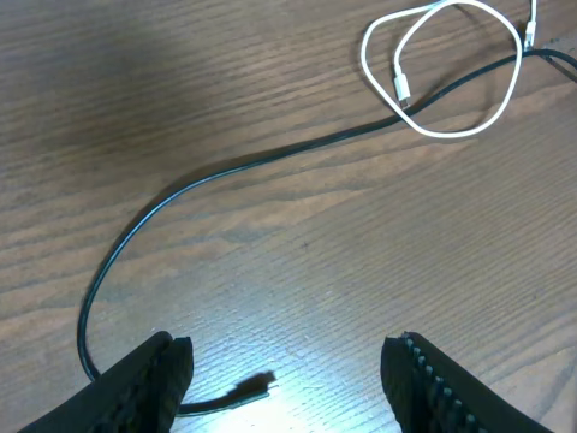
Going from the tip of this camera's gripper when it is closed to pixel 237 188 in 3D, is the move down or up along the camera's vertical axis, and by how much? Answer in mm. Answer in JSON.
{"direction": "up", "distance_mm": 53}

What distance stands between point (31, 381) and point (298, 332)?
0.16m

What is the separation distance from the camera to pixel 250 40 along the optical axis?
274 millimetres

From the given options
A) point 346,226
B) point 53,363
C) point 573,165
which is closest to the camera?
point 53,363

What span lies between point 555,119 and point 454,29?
0.380 ft

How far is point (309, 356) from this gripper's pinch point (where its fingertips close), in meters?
0.17

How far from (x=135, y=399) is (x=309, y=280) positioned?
205 millimetres

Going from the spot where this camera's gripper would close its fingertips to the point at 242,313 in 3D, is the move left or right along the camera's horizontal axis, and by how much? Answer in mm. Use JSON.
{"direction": "left", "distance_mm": 29}

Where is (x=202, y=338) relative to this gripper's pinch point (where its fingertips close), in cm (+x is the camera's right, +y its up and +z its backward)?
(-5.3, -4.3, -14.9)

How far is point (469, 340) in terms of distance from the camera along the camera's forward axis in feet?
0.94

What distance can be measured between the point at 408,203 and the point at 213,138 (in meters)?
0.15

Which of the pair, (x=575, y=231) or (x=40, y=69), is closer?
(x=40, y=69)

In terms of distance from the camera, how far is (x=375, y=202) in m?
0.28

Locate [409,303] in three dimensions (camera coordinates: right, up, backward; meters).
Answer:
(0.086, -0.062, -0.278)

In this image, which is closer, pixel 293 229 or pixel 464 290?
pixel 293 229

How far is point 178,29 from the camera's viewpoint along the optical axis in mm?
263

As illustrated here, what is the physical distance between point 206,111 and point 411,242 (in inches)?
6.75

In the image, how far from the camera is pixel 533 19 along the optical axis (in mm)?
329

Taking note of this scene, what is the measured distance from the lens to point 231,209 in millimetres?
257

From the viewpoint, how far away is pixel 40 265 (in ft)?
0.75

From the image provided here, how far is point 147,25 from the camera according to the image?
0.26m

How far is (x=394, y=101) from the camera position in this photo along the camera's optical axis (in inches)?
11.58

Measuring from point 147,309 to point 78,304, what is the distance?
0.04 metres

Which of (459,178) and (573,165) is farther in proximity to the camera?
(573,165)

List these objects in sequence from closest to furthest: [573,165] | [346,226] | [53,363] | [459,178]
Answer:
1. [53,363]
2. [346,226]
3. [459,178]
4. [573,165]

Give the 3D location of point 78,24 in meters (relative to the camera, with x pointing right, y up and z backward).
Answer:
(-0.135, 0.123, -0.249)

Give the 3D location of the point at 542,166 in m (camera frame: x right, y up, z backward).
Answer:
(0.209, 0.041, -0.319)
